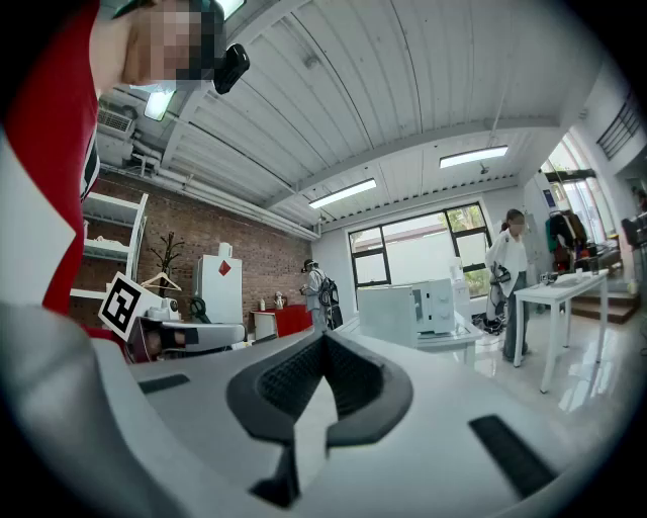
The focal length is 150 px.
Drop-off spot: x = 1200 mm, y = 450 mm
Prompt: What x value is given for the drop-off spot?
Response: 1200 mm

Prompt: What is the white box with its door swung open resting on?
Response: It is resting on a white table.

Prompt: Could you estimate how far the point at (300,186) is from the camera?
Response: 2.32 m, roughly.

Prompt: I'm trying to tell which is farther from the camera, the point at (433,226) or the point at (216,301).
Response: The point at (433,226), by depth.

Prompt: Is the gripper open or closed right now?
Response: The gripper is closed, with the tips of its black fingers meeting.

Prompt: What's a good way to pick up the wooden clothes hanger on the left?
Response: Grip it gently by one of its thin arms or its hook and lift it slowly so it doesn't snag on anything nearby.

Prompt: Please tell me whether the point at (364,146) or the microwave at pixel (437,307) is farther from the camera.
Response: The point at (364,146) is the farther one.

